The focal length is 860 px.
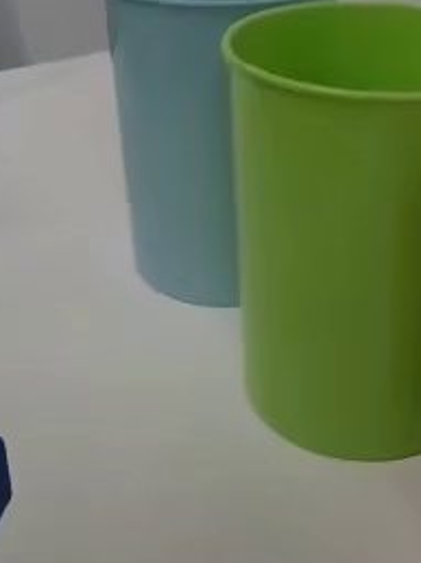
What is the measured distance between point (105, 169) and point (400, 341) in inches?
17.68

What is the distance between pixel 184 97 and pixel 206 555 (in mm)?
268

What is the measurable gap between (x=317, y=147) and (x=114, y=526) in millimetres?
221

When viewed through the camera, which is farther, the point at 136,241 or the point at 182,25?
the point at 136,241

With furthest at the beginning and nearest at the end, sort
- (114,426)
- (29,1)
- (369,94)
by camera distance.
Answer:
(29,1) → (114,426) → (369,94)

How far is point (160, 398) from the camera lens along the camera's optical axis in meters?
0.543

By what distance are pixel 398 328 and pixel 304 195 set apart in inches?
3.41

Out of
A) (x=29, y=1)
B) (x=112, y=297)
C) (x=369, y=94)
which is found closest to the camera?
(x=369, y=94)

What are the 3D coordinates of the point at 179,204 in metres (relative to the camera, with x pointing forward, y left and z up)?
(0.583, 0.020, 0.053)

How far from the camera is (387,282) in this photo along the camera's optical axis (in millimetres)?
419

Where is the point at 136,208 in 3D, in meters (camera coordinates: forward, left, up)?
(0.623, 0.052, 0.053)

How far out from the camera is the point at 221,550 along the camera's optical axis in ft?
1.449

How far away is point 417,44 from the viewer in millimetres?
499

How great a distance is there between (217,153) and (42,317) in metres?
0.174

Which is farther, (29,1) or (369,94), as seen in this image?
(29,1)

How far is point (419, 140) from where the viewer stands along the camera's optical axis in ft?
1.233

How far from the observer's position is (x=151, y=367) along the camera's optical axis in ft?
1.867

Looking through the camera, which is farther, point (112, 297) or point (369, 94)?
point (112, 297)

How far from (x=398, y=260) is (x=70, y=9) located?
3.510 feet

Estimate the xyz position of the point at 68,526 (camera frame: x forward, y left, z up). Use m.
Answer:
(0.461, 0.071, -0.124)

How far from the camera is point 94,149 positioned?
86.0 cm

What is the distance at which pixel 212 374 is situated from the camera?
1.834 ft

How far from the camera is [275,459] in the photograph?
493 mm
